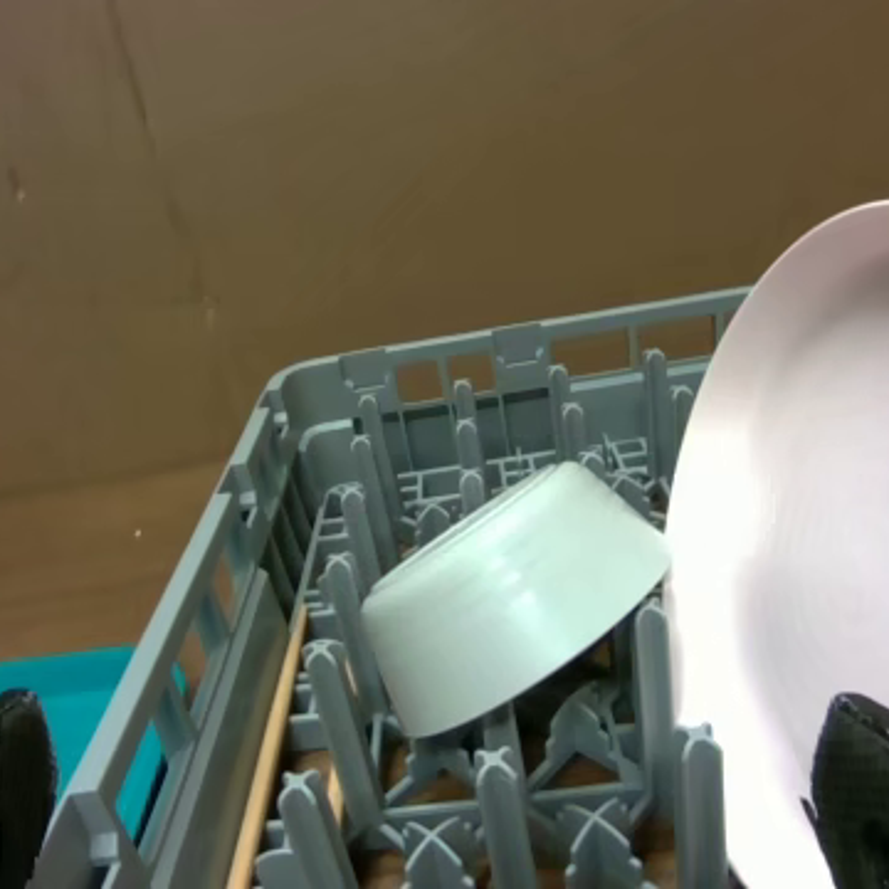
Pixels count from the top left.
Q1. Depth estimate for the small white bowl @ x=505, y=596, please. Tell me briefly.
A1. Roughly 23.8 centimetres from the viewpoint.

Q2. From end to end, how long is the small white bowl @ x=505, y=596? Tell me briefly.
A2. Roughly 9.8 centimetres.

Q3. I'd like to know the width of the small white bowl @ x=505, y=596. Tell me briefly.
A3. roughly 5.1 centimetres

